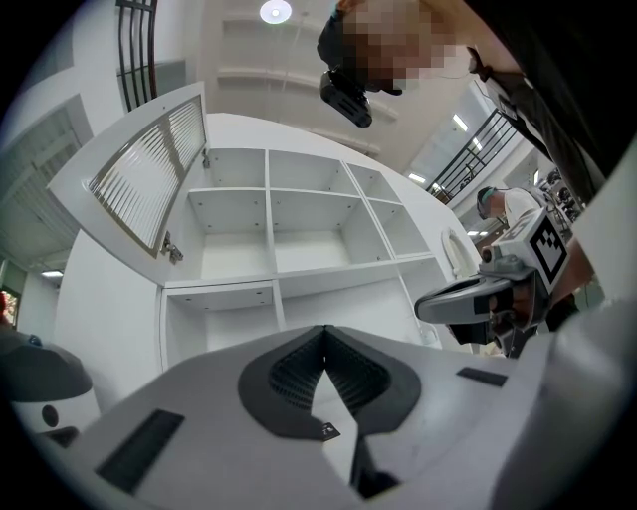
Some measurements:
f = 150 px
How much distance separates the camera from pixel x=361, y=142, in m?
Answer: 4.330
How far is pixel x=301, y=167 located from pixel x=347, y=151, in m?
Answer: 1.123
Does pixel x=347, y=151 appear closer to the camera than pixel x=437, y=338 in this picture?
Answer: nope
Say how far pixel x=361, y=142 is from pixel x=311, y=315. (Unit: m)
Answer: 5.669
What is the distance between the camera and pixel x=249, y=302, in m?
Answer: 0.417
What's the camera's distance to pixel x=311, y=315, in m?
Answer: 0.568
